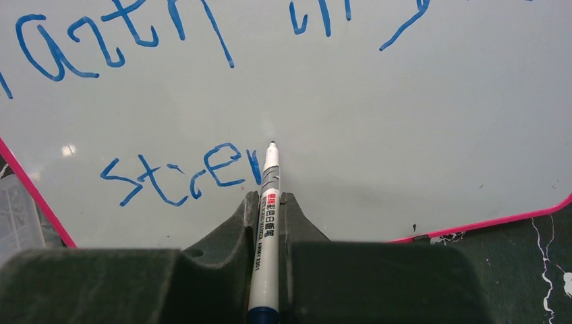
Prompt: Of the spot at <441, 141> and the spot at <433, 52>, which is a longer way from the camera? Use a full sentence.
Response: Between the spot at <441, 141> and the spot at <433, 52>, the object deeper in the scene is the spot at <441, 141>.

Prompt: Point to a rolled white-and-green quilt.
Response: I don't see a rolled white-and-green quilt.

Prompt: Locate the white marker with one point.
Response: <266, 229>

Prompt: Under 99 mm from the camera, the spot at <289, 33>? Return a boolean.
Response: false

